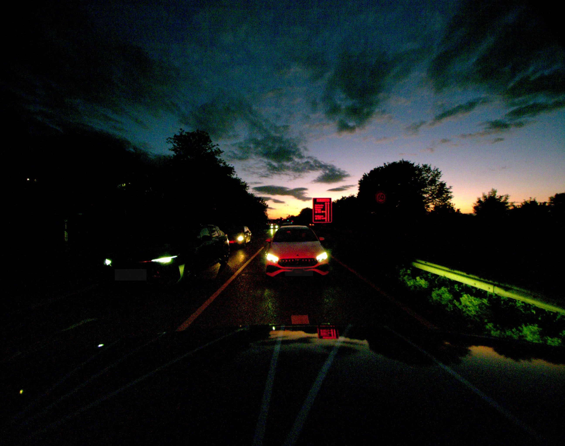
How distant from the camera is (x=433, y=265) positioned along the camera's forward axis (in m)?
4.36

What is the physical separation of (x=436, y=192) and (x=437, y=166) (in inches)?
188

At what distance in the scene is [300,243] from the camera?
6794 mm

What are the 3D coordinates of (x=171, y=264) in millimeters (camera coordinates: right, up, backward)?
(-2441, -846, -4333)

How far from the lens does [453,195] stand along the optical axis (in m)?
26.9

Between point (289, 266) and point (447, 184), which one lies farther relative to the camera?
point (447, 184)

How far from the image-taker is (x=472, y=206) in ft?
100

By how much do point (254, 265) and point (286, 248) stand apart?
2.67 metres

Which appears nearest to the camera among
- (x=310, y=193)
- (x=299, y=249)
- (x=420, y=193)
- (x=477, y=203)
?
(x=299, y=249)

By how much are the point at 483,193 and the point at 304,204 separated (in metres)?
26.6

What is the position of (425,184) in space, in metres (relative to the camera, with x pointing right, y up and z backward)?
(20.42, 5.84, -28.52)

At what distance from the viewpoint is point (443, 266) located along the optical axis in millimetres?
4368

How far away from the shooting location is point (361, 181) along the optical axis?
3982 centimetres

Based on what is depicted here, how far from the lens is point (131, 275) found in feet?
13.8

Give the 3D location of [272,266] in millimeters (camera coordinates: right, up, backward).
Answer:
(-285, -1087, -5169)

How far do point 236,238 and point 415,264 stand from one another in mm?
10613

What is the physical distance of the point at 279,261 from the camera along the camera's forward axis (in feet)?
16.6

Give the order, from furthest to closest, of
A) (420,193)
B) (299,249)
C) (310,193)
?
(420,193) → (310,193) → (299,249)

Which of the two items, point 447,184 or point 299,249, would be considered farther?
point 447,184

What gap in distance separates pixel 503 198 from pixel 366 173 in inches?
751

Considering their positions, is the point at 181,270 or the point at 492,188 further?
the point at 492,188

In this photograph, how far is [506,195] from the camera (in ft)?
93.1

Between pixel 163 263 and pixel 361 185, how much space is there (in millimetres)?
40534
